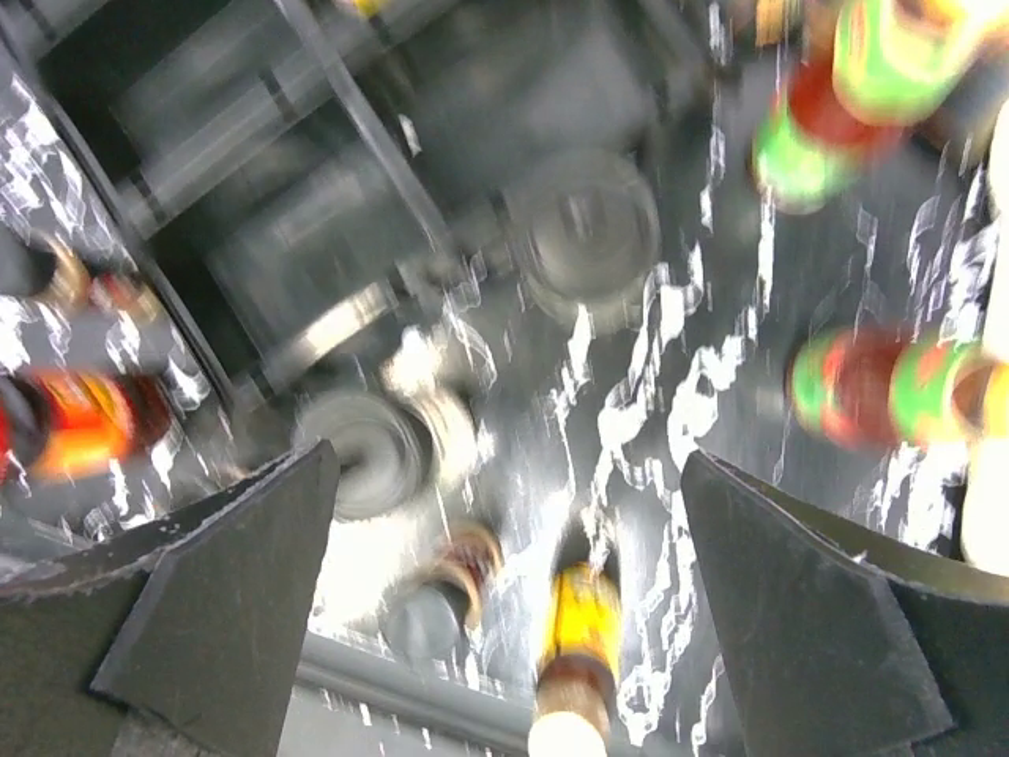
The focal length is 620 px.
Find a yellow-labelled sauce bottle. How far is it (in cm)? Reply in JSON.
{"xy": [579, 663], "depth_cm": 26.0}
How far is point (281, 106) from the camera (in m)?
0.313
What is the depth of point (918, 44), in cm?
19.5
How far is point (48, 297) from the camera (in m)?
0.337
